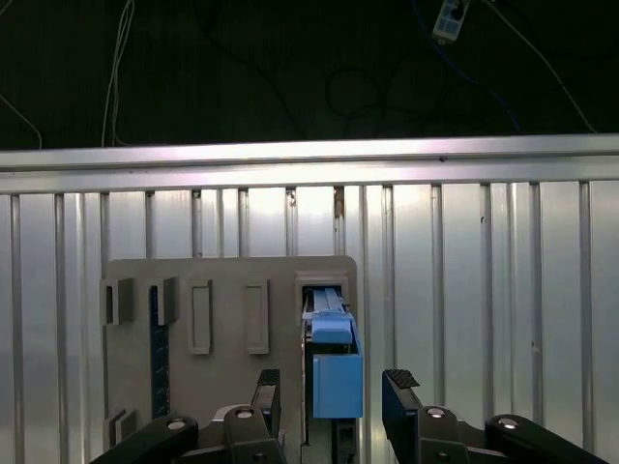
(1) Please tell me whether pixel [400, 387] or the fixture @ [227, 289] is farther from the camera.
Solution: The fixture @ [227, 289].
(2) Which would the camera see as farther away: pixel [578, 75] or pixel [574, 177]?
Solution: Pixel [578, 75].
(3) Depth estimate for pixel [428, 376], please.
Solution: 31.2 centimeters.
(4) What's the camera depth reading for pixel [166, 254]?
Solution: 32.1 centimeters.
